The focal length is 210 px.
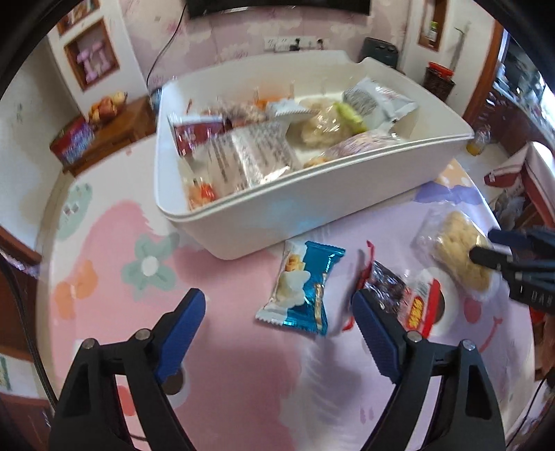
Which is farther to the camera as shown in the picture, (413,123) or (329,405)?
(413,123)

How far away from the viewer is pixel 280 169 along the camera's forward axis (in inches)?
6.41

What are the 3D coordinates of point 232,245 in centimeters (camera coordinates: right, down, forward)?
(-3.1, 0.7, 14.6)

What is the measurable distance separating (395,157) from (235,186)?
11.9cm

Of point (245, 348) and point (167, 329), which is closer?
point (167, 329)

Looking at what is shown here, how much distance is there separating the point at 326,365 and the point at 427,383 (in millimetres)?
108

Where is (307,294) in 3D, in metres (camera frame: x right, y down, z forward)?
(0.021, 0.040, 0.139)

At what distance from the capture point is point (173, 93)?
0.204 metres

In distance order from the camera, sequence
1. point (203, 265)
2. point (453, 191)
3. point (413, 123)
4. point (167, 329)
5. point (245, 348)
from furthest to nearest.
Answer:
point (413, 123) → point (453, 191) → point (203, 265) → point (245, 348) → point (167, 329)

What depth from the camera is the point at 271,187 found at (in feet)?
0.343

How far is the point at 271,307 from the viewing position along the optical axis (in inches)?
5.63

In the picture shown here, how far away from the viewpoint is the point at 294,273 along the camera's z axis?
0.150 metres

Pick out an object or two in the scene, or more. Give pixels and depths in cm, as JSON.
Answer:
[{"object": "mat", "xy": [242, 374], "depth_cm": 13.7}, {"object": "dark snack", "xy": [385, 283], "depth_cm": 14.8}, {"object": "blue packet", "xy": [300, 288], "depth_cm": 14.2}]

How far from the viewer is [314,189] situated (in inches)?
4.77

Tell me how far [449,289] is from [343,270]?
11.7 cm

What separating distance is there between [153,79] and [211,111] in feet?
3.930

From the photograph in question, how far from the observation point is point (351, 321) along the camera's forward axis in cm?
13.8

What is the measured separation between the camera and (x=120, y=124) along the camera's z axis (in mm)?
701
